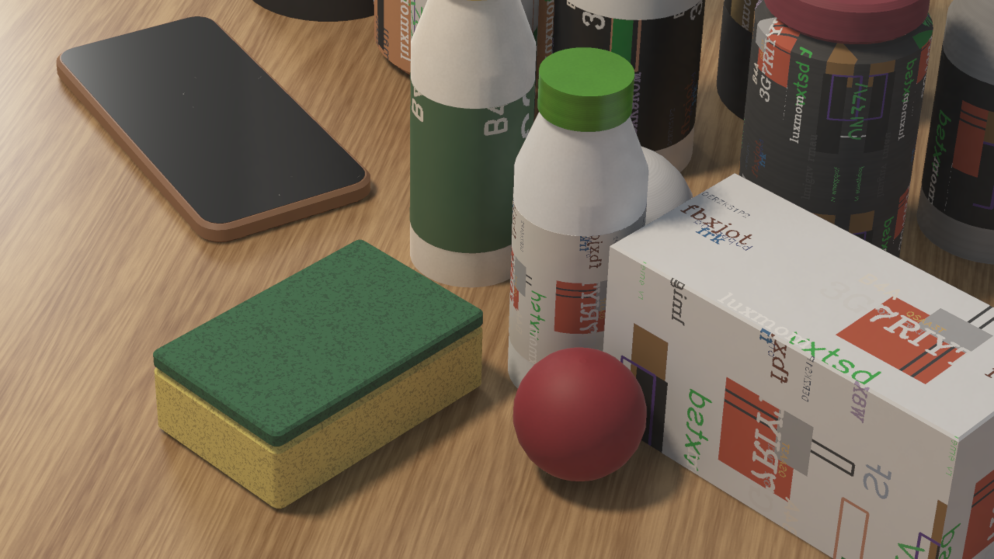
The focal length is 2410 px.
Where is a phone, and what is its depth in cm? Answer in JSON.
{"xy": [212, 128], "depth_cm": 93.1}
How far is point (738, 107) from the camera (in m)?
0.960
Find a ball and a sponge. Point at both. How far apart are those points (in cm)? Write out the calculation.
Ball: pixel (579, 414), depth ≈ 75.1 cm
Sponge: pixel (318, 371), depth ≈ 76.9 cm
Offset across the image ≈ 8.4 cm
Depth offset = 76.9 - 75.1 = 1.8 cm
Total distance = √(offset across the image² + depth offset²) = √(8.4² + 1.8²) = 8.6 cm
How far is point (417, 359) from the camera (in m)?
0.780
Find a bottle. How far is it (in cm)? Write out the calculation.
Location: (572, 204)
Opposite edges: (574, 347), (586, 48)
Size in the image = √((586 - 574)² + (347 - 48)²) = 299 px
Actual size ≈ 9.9 cm
Distance = focal length · actual size / size in the image = 2410 · 9.9 / 299 = 79.8 cm
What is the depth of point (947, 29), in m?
0.856
